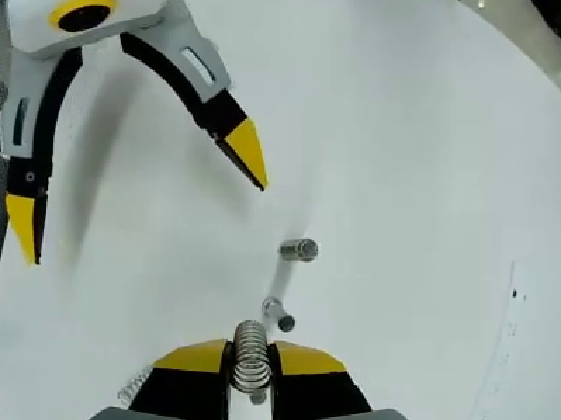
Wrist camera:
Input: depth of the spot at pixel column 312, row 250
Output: 18.5 cm from the camera.
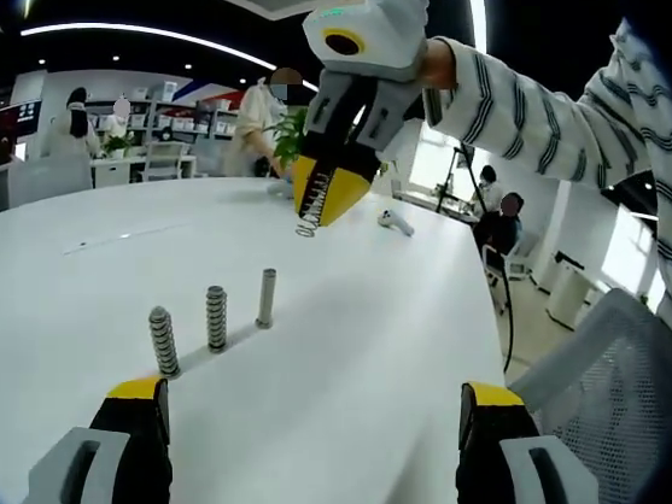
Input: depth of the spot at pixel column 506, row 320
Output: 211.5 cm from the camera.
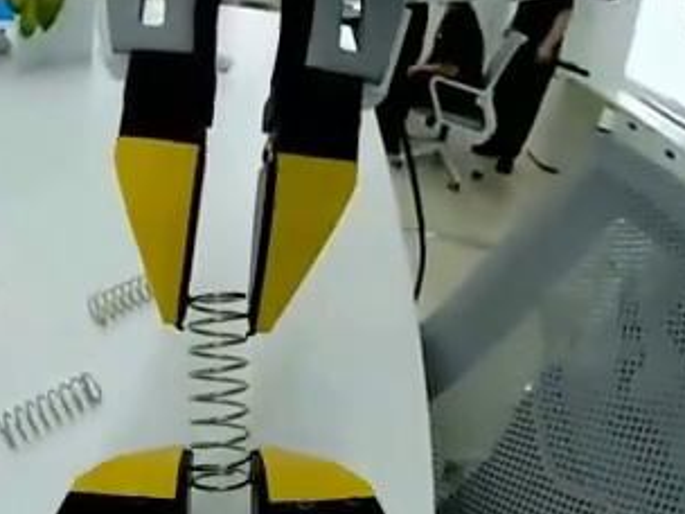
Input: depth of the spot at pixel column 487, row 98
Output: 229.8 cm from the camera.
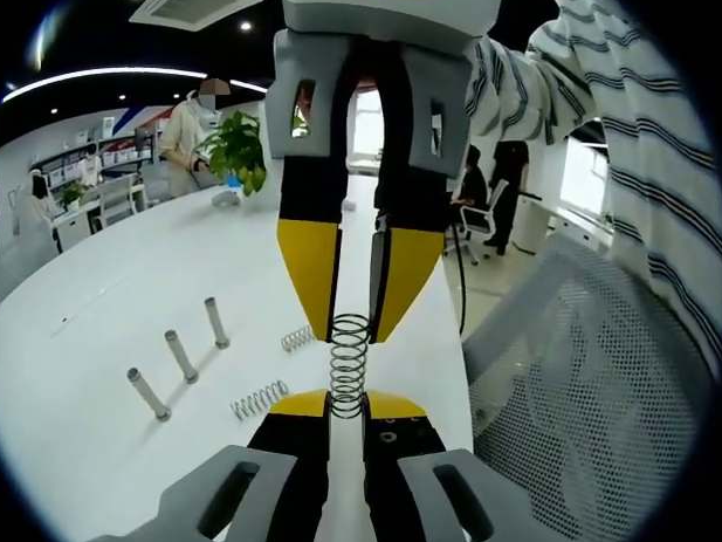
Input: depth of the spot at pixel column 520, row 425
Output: 15.6 cm from the camera.
